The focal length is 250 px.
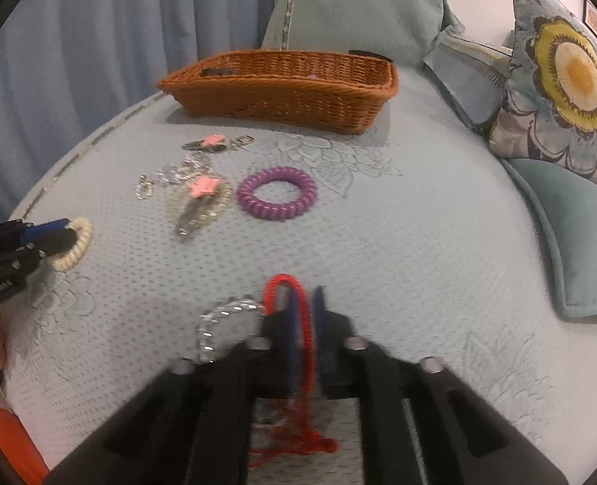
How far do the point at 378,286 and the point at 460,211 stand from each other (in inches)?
4.81

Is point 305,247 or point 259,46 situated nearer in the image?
point 305,247

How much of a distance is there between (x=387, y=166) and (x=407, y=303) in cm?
13.3

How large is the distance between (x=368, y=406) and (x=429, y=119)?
406 mm

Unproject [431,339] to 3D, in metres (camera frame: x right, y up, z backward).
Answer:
(0.073, -0.054, -0.115)

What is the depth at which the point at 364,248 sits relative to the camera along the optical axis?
0.15 metres

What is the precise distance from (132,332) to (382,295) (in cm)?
14.4

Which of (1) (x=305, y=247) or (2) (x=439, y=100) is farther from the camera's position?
(2) (x=439, y=100)

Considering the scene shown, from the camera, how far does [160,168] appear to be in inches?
8.06

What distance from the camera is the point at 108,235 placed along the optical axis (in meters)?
0.15

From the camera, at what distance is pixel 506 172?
0.863 ft

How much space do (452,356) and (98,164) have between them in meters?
0.40

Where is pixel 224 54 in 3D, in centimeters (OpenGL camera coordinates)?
(-12.9, 31.9, -32.0)

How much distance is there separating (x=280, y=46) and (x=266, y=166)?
1075 mm

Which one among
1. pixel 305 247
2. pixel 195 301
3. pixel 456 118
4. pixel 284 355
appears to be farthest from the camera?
pixel 456 118

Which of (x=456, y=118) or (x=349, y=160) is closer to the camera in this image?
(x=349, y=160)

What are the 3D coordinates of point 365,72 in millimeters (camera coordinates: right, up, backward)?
(98, 253, -297)

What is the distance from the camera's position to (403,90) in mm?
428

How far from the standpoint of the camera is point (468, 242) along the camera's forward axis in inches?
6.37

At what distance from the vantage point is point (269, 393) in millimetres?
66

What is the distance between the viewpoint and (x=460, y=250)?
0.511 ft

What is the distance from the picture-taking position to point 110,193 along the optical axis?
0.614 ft

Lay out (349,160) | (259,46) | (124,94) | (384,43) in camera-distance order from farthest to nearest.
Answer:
(259,46), (384,43), (124,94), (349,160)
